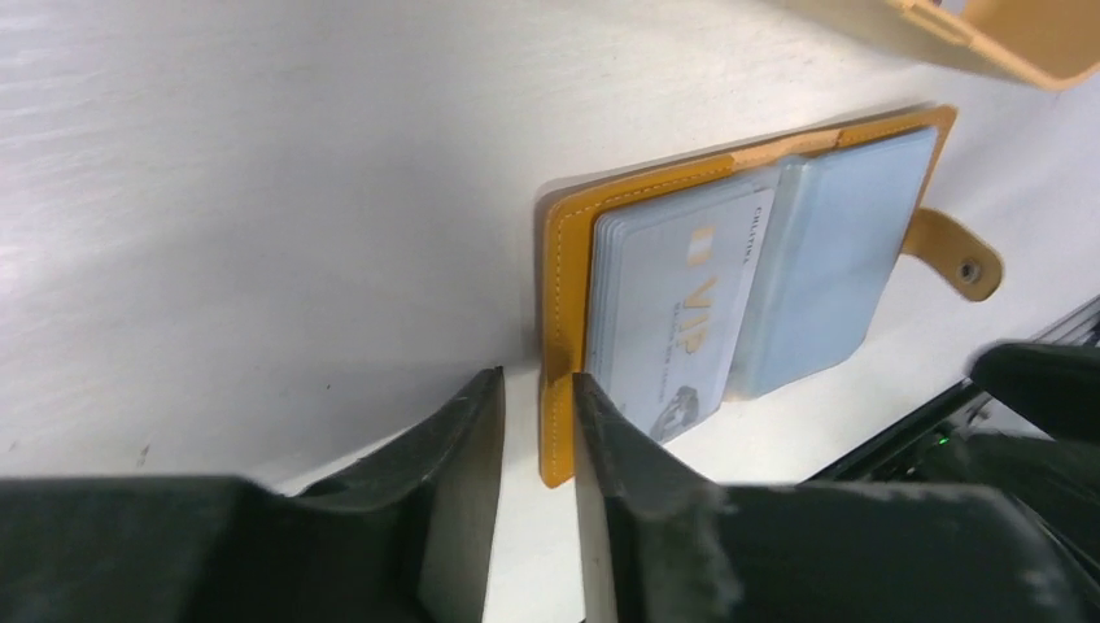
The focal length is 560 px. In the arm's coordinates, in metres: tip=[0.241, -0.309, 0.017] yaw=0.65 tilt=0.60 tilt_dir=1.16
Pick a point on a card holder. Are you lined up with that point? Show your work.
Card holder: pixel (941, 243)
Where the gripper would land if lowered straight down: (528, 366)
Gap right in the picture ≈ 0.168 m
Gap up in the picture ≈ 0.000 m
Picture right, in the arm's axes = (cos(yaw), sin(yaw)) = (cos(0.65), sin(0.65)) = (0.796, 0.605)
Picture up, in the arm's axes = (-sin(yaw), cos(yaw)) = (-0.605, 0.796)
Move = gap right × picture right + gap up × picture up = 0.168 × (0.796, 0.605) + 0.000 × (-0.605, 0.796) = (0.134, 0.102) m
Target = tip + move = (0.241, -0.309) + (0.134, 0.102) = (0.375, -0.207) m
Length of the move = √(0.134² + 0.102²) = 0.168 m
Lined up (within 0.02 m)? 0.168 ≥ 0.02, so no
